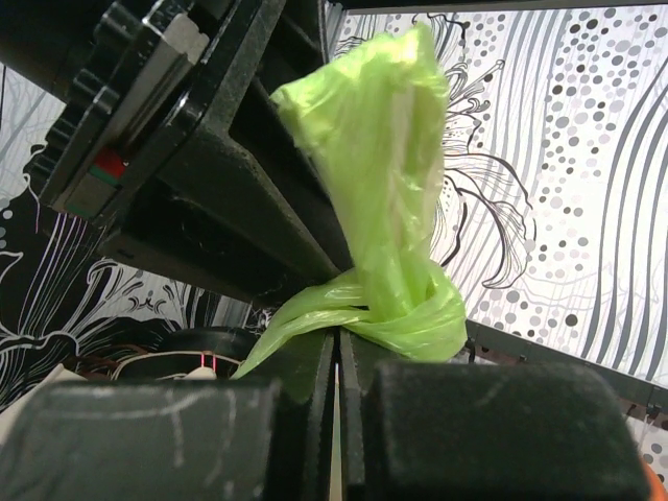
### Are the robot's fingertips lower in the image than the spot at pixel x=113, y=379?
no

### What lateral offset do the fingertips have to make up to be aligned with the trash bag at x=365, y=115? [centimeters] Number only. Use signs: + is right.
0.7

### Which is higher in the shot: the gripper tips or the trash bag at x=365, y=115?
the trash bag at x=365, y=115

